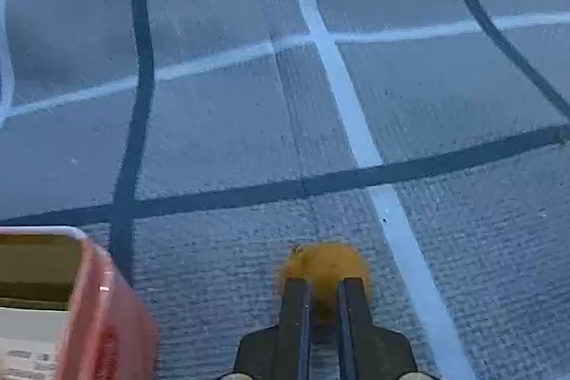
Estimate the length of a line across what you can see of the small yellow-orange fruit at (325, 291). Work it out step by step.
Actual size: about 2.5 cm
Edge pixels: (325, 242), (325, 323)
Size in pixels = 323 - 242 = 81 px
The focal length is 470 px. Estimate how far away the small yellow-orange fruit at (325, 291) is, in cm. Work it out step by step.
Distance = focal length * actual size / size in pixels = 470 * 2.5 / 81 = 14.5 cm
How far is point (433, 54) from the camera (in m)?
0.250
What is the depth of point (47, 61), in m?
0.267
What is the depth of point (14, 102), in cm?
26.0
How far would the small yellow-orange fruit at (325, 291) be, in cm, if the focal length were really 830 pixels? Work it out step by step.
Distance = focal length * actual size / size in pixels = 830 * 2.5 / 81 = 25.6 cm
